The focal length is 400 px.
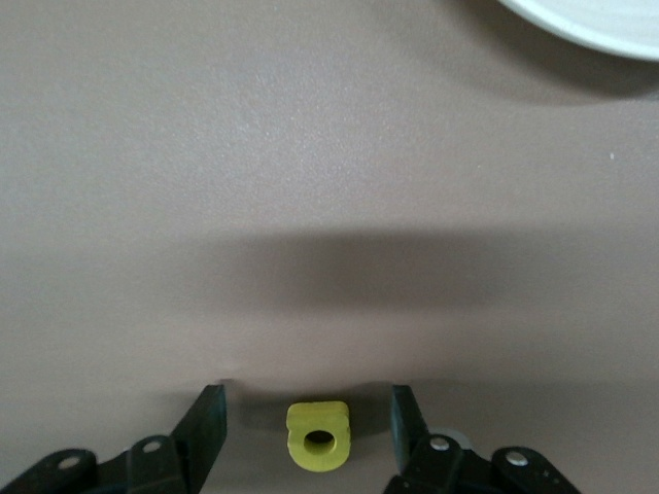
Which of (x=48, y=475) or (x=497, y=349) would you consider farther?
(x=497, y=349)

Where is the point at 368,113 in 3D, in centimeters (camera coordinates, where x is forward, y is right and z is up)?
(14.1, 1.3, 4.9)

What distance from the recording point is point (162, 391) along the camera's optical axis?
0.513 feet

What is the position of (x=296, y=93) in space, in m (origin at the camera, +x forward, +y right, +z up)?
(0.141, -0.013, 0.056)

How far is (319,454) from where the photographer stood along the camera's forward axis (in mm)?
152

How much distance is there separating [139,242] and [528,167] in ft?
0.477

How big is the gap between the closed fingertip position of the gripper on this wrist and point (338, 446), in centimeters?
2.2

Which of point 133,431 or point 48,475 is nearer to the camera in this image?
point 48,475

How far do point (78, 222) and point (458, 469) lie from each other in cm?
15.2

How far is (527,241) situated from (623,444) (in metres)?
0.090

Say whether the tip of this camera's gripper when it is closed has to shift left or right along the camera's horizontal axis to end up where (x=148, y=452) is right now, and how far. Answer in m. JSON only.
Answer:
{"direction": "left", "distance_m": 0.040}

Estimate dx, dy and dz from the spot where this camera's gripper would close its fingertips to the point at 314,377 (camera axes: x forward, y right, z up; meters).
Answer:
(-0.010, 0.003, 0.014)

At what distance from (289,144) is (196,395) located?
0.340 ft

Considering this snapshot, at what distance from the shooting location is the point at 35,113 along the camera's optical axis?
0.472 feet

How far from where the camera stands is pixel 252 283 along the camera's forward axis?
150mm

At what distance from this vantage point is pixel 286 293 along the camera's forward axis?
15.0 cm

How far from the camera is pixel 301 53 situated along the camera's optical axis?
139 millimetres

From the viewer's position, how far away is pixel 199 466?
126 millimetres

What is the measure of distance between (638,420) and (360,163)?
0.480 feet

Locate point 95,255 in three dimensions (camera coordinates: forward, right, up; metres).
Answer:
(0.150, -0.090, -0.002)

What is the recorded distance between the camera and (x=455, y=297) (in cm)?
14.9

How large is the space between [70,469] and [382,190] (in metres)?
0.122

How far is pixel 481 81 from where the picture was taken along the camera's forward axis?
13.9 centimetres

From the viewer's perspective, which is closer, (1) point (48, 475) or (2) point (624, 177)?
(1) point (48, 475)

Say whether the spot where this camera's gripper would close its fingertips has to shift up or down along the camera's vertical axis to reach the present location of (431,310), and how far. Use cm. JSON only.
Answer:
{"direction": "up", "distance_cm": 4.0}
